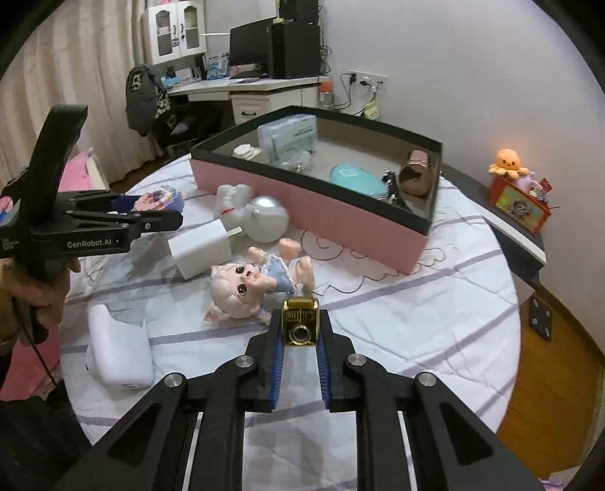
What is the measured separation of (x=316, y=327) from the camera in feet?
0.361

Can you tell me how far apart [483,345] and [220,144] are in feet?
1.245

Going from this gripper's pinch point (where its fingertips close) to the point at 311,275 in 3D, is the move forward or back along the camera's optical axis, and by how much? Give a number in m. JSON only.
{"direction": "forward", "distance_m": 0.028}

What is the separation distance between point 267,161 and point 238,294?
8.58 inches

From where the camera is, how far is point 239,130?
0.990ft

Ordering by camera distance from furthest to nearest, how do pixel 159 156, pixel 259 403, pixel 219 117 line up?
pixel 159 156
pixel 219 117
pixel 259 403

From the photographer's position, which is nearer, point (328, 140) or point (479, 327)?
point (479, 327)

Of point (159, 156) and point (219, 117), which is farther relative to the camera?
point (159, 156)

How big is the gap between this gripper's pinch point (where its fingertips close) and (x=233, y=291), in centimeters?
5.2

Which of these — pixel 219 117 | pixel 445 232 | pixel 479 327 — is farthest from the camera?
pixel 219 117

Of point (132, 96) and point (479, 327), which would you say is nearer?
point (479, 327)

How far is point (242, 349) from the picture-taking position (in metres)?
0.151

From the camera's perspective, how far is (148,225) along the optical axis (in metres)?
0.157

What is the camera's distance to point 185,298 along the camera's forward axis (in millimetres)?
178

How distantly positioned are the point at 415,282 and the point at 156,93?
1982 mm

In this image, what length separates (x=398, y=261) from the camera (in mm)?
189

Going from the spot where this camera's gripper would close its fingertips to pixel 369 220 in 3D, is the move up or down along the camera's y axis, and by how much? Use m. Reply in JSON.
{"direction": "up", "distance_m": 0.067}

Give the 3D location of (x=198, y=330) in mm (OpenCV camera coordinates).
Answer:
(-76, 54, 160)

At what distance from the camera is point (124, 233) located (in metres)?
0.123

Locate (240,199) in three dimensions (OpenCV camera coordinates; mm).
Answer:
(-51, -53, 198)

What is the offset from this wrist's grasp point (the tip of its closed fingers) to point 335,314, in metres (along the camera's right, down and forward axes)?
(0.027, 0.005, 0.040)

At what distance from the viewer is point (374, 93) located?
1027 mm

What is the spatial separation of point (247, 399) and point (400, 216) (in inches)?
6.14

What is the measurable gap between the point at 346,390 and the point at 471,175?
137.9cm

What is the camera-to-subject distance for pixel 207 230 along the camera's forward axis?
18.1cm

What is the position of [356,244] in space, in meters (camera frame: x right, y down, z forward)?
(0.052, -0.013, 0.205)

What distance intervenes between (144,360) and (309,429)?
12.0cm
